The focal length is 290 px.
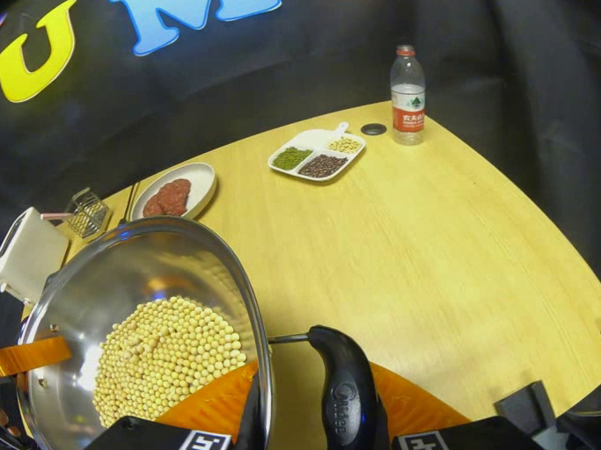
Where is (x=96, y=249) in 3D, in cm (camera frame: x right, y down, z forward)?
(-18.4, 2.0, 20.6)

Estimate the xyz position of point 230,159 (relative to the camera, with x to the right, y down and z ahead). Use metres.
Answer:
(-0.166, -0.176, 0.636)

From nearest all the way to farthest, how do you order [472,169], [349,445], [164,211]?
1. [349,445]
2. [472,169]
3. [164,211]

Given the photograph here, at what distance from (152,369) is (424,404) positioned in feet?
0.64

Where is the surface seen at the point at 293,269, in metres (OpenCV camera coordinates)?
(-0.009, 0.065, 0.362)

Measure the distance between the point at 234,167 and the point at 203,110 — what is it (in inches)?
8.34

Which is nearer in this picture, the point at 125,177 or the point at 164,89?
the point at 164,89

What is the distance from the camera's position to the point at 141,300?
22.2cm

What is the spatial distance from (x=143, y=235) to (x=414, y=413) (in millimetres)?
221

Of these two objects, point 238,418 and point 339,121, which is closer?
point 238,418

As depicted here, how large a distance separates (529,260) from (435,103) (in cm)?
58.8

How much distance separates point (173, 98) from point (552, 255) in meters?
0.83

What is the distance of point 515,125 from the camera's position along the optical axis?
552 millimetres

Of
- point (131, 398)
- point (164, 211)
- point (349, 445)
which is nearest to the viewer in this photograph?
point (349, 445)

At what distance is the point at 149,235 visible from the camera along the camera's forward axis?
200 mm

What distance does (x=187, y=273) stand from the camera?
203 mm

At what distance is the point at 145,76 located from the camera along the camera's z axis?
52.6 cm

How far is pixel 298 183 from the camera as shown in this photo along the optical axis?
1.617 ft

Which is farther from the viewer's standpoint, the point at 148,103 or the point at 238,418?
the point at 148,103

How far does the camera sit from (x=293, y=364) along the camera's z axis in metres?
0.27

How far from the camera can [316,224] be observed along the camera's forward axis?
0.41 metres

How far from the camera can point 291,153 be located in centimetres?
55.4

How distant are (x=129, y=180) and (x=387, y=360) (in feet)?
2.64
